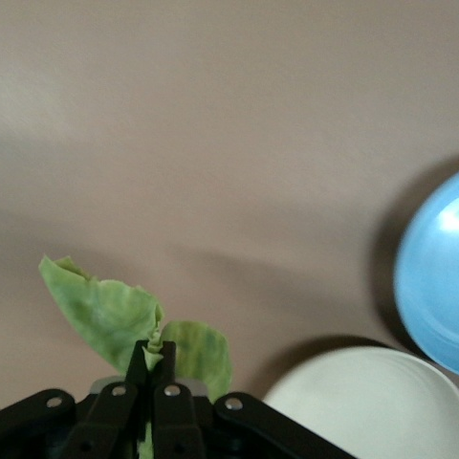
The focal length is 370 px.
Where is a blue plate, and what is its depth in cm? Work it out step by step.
Position in the image: (437, 274)
Opposite edges: (437, 189), (437, 362)
Apparent span = 362 - 189 = 173 px
Physical span: about 14.9 cm
Depth = focal length * physical span / apparent span = 370 * 14.9 / 173 = 31.9 cm
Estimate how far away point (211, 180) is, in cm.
31.9
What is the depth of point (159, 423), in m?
0.100
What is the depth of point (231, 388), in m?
0.354
